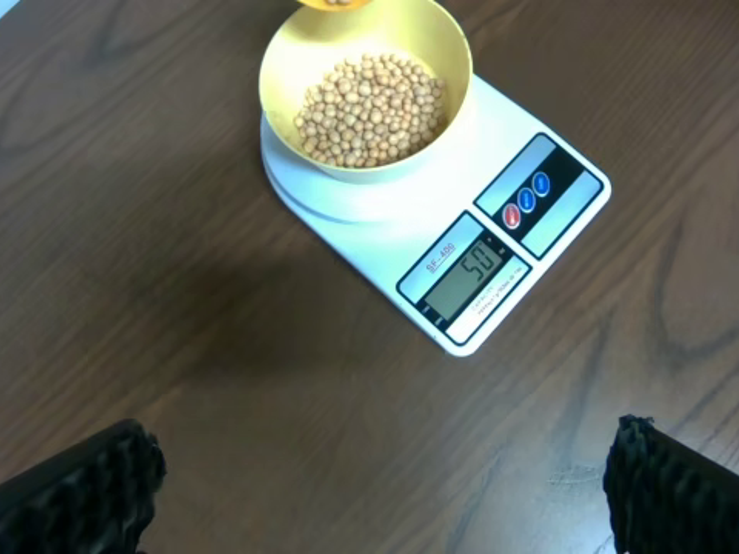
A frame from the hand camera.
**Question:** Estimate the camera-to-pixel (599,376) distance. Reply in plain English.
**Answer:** Looking through the camera, pixel (599,376) is about 298 millimeters away.

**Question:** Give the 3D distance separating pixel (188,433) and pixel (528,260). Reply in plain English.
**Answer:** Taking depth into account, pixel (188,433) and pixel (528,260) are 241 millimeters apart.

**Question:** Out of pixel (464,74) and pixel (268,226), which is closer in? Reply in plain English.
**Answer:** Of pixel (464,74) and pixel (268,226), the lower depth value goes to pixel (464,74).

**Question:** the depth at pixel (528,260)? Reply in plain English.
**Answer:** Pixel (528,260) has a depth from the camera of 307 millimeters.

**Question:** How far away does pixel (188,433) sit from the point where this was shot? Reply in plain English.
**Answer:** From the lens, pixel (188,433) is about 322 millimeters away.

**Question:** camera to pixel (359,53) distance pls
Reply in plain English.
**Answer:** The distance between the lens and pixel (359,53) is 323 millimeters.

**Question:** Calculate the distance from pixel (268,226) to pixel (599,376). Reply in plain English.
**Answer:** Measured point to point, pixel (268,226) and pixel (599,376) are 237 millimeters apart.

